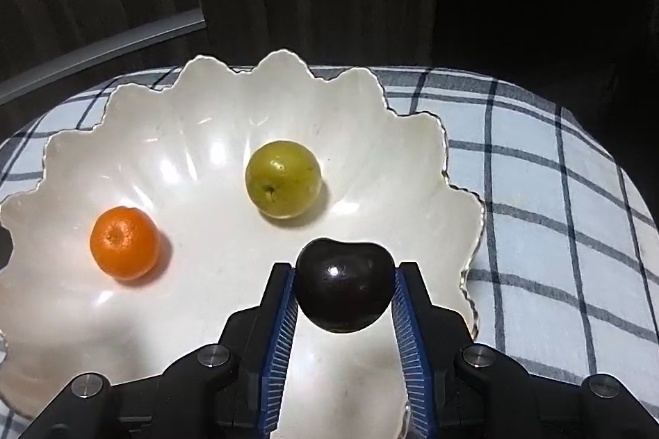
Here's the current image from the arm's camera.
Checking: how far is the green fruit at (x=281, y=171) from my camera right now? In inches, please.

~9.7 in

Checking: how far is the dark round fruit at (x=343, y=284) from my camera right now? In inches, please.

~4.3 in

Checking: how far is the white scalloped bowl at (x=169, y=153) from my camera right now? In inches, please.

~11.5 in

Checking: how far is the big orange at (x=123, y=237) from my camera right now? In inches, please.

~8.9 in

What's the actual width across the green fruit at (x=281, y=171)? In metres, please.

~0.046 m

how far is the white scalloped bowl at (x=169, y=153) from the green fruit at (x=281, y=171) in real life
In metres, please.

~0.101 m

